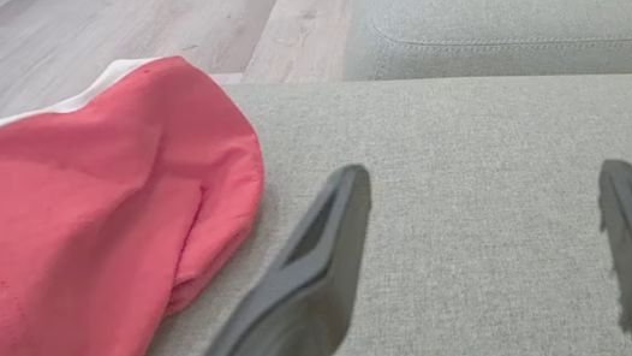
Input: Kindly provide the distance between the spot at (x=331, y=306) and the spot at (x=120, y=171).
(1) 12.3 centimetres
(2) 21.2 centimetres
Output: 2
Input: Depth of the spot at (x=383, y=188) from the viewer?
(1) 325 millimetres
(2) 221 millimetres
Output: 1
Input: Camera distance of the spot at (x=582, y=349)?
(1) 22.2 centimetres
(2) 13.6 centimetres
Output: 1
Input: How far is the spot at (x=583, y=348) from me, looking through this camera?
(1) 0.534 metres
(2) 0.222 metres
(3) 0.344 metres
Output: 2
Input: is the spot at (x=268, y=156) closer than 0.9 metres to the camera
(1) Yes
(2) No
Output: 1
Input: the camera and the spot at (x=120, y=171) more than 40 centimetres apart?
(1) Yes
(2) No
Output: 2
